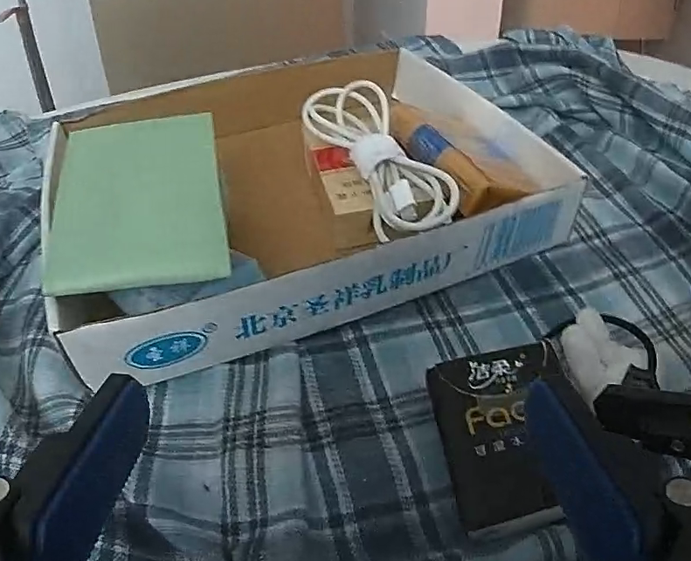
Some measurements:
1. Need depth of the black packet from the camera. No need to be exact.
Around 16 cm.
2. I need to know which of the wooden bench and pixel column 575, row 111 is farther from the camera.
I can't spot any wooden bench.
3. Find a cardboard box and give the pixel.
column 339, row 308
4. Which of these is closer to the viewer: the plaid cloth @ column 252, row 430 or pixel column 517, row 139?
The closer one is the plaid cloth @ column 252, row 430.
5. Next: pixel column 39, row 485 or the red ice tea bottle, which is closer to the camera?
This image doesn't seem to have a red ice tea bottle in it.
